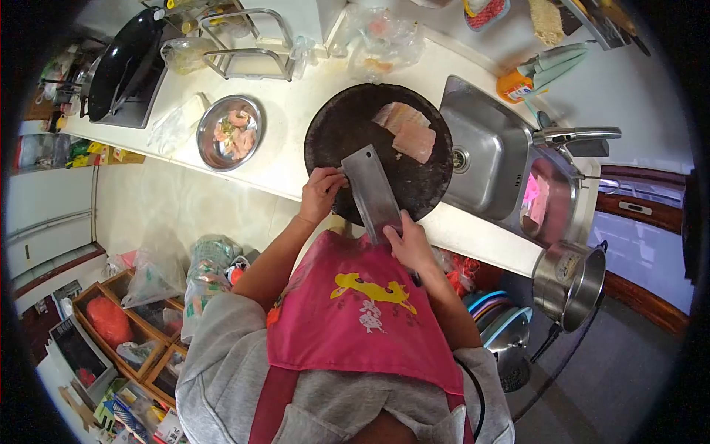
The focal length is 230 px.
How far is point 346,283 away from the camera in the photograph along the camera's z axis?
0.405 metres

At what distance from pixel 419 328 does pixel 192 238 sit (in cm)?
169.8

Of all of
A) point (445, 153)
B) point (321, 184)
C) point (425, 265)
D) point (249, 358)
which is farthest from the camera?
point (445, 153)

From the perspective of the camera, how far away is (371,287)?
39.9 centimetres

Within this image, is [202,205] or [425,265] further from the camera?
[202,205]

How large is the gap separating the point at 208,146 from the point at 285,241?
1.257 ft

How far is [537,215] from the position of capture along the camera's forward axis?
771mm

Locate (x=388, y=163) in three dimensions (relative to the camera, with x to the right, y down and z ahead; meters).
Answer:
(0.078, -0.150, 0.525)

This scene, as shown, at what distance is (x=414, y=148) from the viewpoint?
0.499 metres

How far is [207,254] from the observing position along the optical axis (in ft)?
3.875

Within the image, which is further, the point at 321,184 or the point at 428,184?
the point at 428,184

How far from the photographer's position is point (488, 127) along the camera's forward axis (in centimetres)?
75.4

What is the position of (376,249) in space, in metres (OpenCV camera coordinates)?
(0.060, 0.066, 0.637)

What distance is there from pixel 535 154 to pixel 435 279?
66.3 cm

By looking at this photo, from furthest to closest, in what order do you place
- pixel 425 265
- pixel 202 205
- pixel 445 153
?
pixel 202 205 → pixel 445 153 → pixel 425 265

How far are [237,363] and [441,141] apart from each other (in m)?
0.593

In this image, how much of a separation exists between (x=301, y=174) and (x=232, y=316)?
390 millimetres

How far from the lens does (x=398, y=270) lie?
0.508 m

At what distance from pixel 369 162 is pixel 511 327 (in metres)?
0.984

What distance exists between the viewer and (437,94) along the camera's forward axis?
20.13 inches

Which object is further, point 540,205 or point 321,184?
point 540,205

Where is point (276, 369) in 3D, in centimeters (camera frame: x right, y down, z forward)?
(-8.1, 14.6, 18.9)

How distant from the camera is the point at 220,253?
4.082 ft
